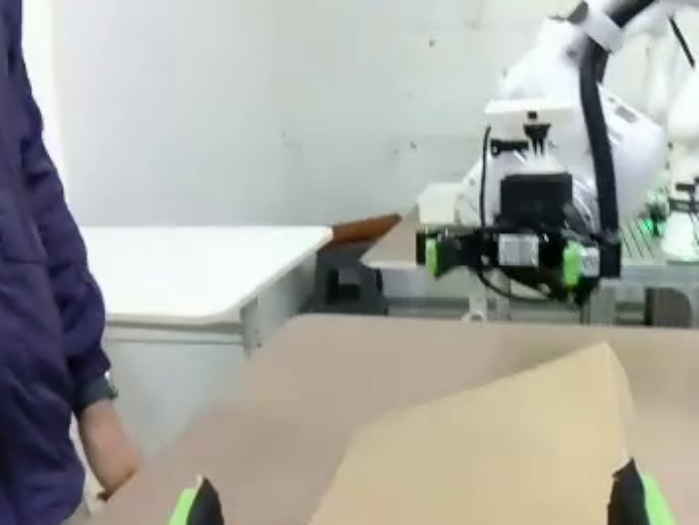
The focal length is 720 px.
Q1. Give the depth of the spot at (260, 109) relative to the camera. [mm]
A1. 3023 millimeters

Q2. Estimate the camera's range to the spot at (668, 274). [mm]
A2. 1645 millimeters

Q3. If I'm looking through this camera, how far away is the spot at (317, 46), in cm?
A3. 320.2 centimeters

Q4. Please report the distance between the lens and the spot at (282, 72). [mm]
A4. 3221 millimeters

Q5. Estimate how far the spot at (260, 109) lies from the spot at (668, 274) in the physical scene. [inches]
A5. 76.0 inches

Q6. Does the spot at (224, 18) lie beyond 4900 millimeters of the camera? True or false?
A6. False

